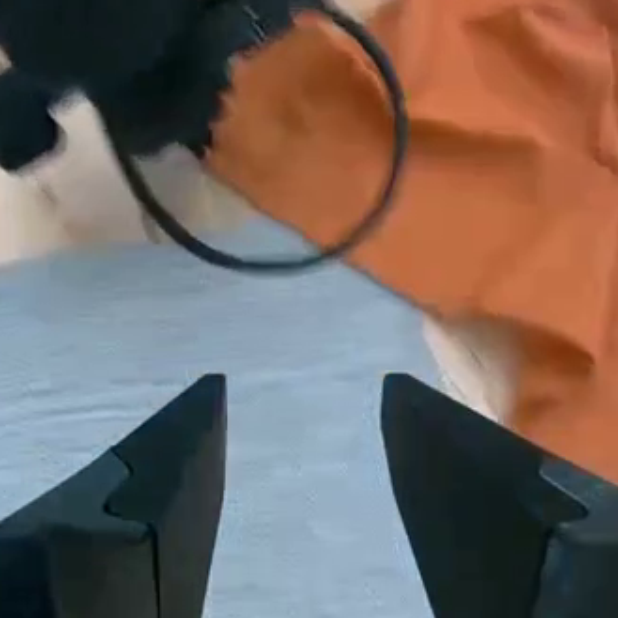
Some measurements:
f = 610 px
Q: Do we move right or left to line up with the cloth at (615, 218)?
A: Right
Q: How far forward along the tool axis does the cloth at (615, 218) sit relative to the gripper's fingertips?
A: Approx. 21.5 centimetres
